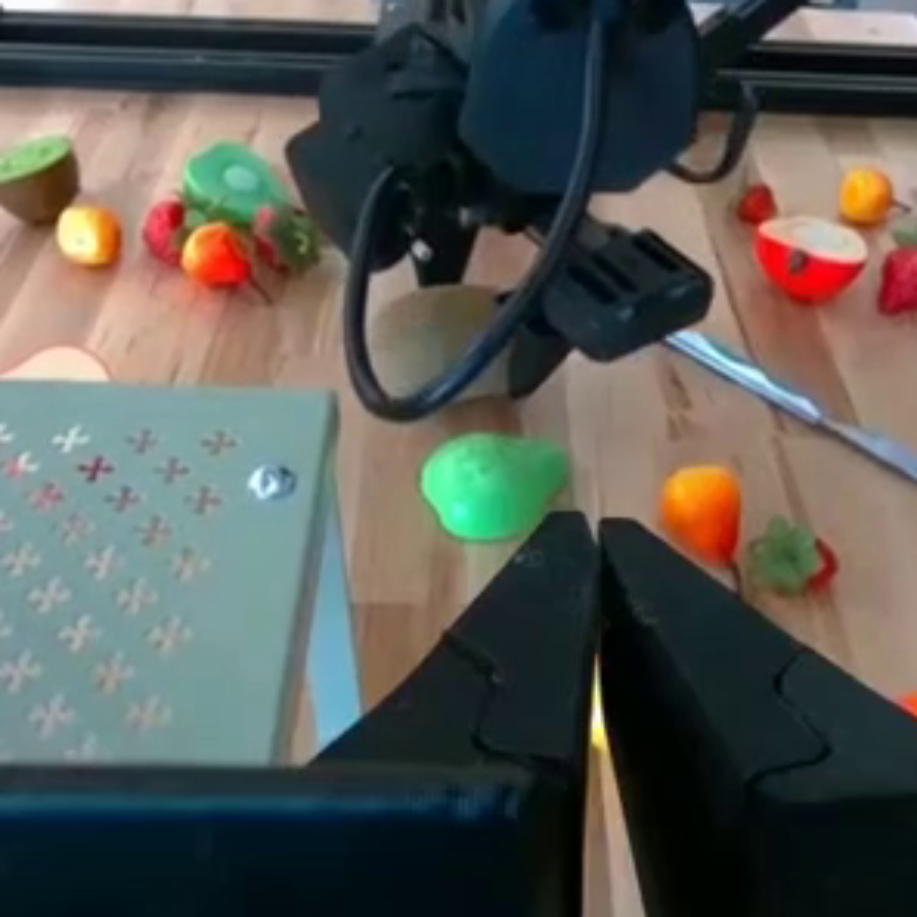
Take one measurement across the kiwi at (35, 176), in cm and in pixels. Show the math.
Physical size: about 4.6 cm
Opposite edges: (6, 206), (69, 142)
Apparent size = sqrt((69 - 6)^2 + (206 - 142)^2) = 90 px
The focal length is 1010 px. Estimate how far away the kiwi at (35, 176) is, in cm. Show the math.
Depth = focal length * physical size / apparent size = 1010 * 4.6 / 90 = 51.6 cm
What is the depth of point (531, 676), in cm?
6.9
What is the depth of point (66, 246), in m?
0.498
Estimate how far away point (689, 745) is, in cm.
7.1
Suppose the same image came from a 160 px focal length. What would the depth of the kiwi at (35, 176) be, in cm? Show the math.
Depth = focal length * physical size / apparent size = 160 * 4.6 / 90 = 8.2 cm
